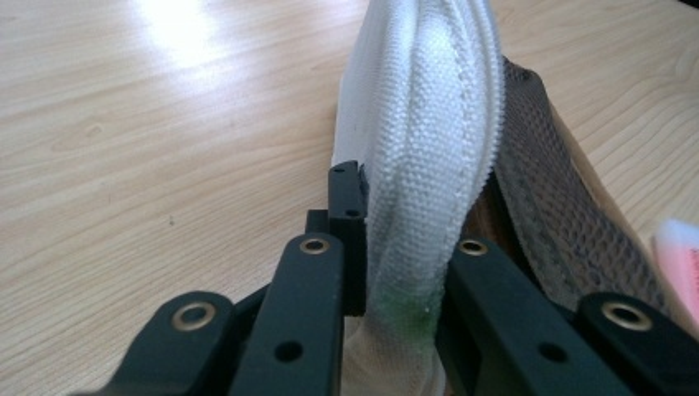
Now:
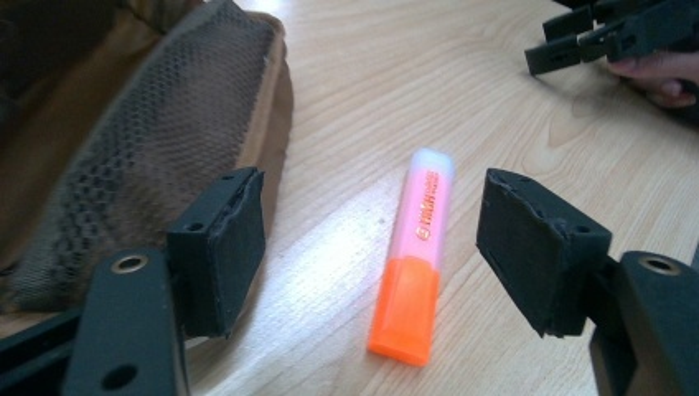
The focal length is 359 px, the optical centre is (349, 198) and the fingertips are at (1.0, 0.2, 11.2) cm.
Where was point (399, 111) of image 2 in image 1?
[618, 168]
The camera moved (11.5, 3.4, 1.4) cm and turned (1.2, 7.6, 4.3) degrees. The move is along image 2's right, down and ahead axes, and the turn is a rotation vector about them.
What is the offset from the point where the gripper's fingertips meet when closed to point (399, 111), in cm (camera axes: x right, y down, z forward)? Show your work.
In image 1: (618, 168)
Lens distortion: small
Without the rotation = (618, 168) rotated by (-1.2, -7.6, -4.3) degrees = (547, 161)
Shift in x = 547 - 399 = 148 px
Pixels from centre = 547 - 349 = 198 px
Depth = (focal length * move right - pixels from centre * move ahead) / shift = (359 * 11.5 - 198 * 1.4) / 148 = (4128.5 - 277.2) / 148 = 3851.3 / 148 = 26.0 cm
Right of the camera = (x - centre x) * depth / focal length = (399 - 349) * 26.0 / 359 = 3.6 cm
Down from the camera = (y - centre y) * depth / focal length = (111 - 198) * 26.0 / 359 = -6.3 cm
Offset = (right, down, depth) - fingertips = (3.6, -6.3, 26.0) - (1.0, 0.2, 11.2) = (2.6, -6.5, 14.8) cm
Between the fingers? no
